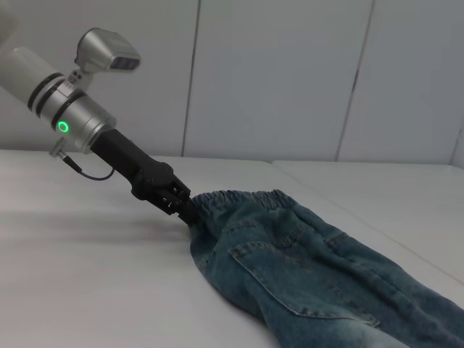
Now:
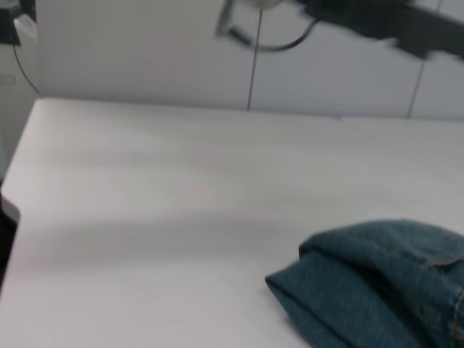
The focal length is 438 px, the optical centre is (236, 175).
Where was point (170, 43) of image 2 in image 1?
[99, 89]
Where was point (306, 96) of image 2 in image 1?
[238, 140]
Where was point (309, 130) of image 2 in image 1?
[240, 175]
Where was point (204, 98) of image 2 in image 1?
[136, 143]
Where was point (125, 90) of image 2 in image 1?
[52, 135]
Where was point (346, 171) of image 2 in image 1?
hidden
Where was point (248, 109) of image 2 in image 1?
[181, 153]
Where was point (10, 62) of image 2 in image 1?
out of view
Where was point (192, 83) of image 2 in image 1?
[123, 128]
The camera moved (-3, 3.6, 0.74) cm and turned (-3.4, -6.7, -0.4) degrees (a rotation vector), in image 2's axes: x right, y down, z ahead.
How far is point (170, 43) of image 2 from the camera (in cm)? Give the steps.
In image 1: (99, 89)
Lens distortion: small
Without the rotation = (99, 89) rotated by (3.4, 6.7, 0.4) degrees = (153, 64)
Parallax in y = 64 - 43 = 21 px
Pixels from centre = 64 - 175 = -111 px
Depth = (focal length * move down - pixels from centre * move ahead) / parallax = (438 * 3.6 - (-111) * 0.74) / 21 = (1576.8 - (-82.14)) / 21 = 1658.94 / 21 = 79.0 cm
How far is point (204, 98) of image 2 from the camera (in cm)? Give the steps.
In image 1: (136, 143)
Lens distortion: small
Without the rotation = (136, 143) rotated by (3.4, 6.7, 0.4) degrees = (189, 117)
Parallax in y = 117 - 98 = 19 px
Pixels from centre = 117 - 175 = -58 px
Depth = (focal length * move down - pixels from centre * move ahead) / parallax = (438 * 3.6 - (-58) * 0.74) / 19 = (1576.8 - (-42.92)) / 19 = 1619.72 / 19 = 85.2 cm
